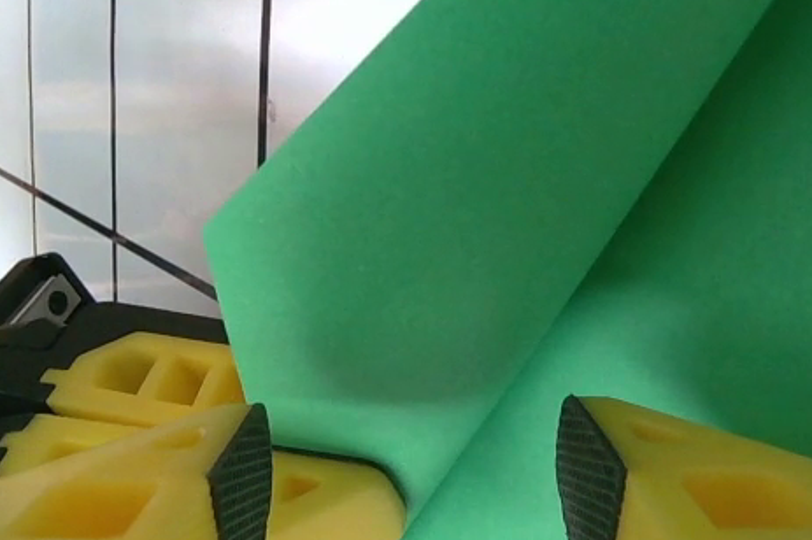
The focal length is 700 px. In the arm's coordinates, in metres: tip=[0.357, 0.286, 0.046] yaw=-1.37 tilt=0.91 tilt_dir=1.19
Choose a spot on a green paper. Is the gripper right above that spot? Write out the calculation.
Green paper: at (772, 297)
Going straight down, the gripper lands at: (496, 405)
Offset right in the image ≈ 0.034 m
Offset up in the image ≈ 0.018 m
Image right, in the arm's axes = (cos(yaw), sin(yaw)) = (cos(-1.37), sin(-1.37)) = (0.199, -0.980)
Image up, in the arm's axes = (-sin(yaw), cos(yaw)) = (0.980, 0.199)
Move = offset right × image right + offset up × image up = 0.034 × (0.199, -0.980) + 0.018 × (0.980, 0.199) = (0.024, -0.030) m
Goal = tip + move = (0.357, 0.286) + (0.024, -0.030) = (0.381, 0.256) m
Distance to move = √(0.024² + (-0.030)²) = 0.038 m
Lined up (within 0.02 m)? 0.038 ≥ 0.02, so no
